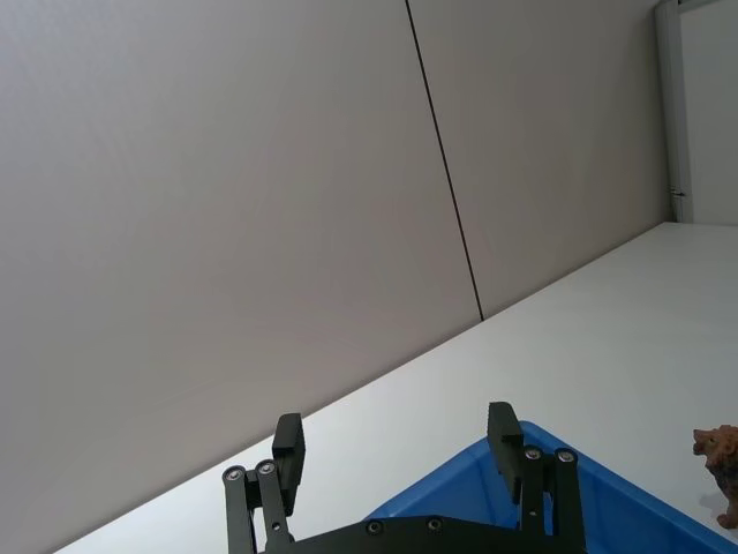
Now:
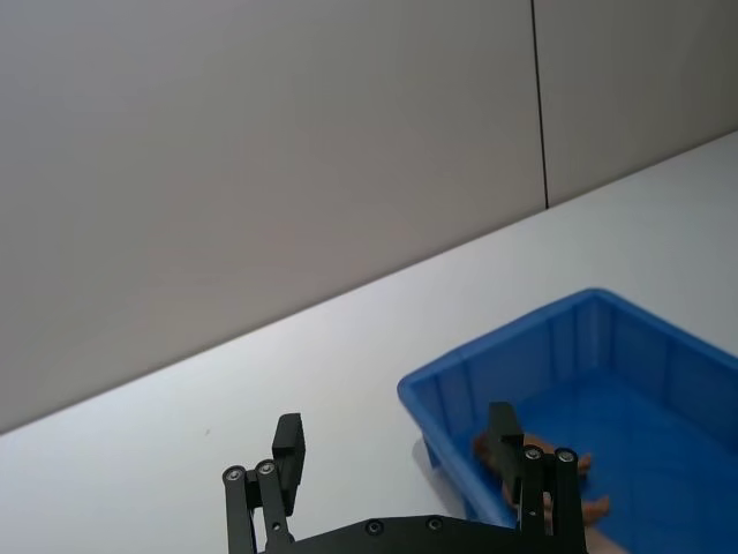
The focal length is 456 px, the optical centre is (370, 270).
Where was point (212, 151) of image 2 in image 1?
[134, 302]
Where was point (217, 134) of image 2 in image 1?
[139, 284]
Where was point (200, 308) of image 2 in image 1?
[121, 466]
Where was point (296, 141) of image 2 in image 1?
[222, 283]
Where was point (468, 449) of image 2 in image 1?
out of view
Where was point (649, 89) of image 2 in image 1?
[557, 205]
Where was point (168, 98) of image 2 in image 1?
[88, 255]
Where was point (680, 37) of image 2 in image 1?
[575, 161]
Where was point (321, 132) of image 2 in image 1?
[247, 272]
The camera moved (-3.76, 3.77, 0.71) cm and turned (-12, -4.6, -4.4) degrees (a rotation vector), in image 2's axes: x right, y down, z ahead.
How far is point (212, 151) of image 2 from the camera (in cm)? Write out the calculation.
Same point in image 1: (134, 302)
Lens distortion: small
With the camera's turn undone = (134, 302) rotated by (12, 4.6, 4.4) degrees = (178, 190)
Parallax in y = 190 - 151 = 39 px
Pixels from centre = 190 - 270 = -80 px
Depth = (focal length × move down - pixels from centre × move ahead) / parallax = (456 × 3.77 - (-80) × 0.71) / 39 = (1719.12 - (-56.8)) / 39 = 1775.92 / 39 = 45.5 cm
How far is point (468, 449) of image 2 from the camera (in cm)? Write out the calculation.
Same point in image 1: out of view, so can't triangulate
Depth by eye ≈ 31.5 cm
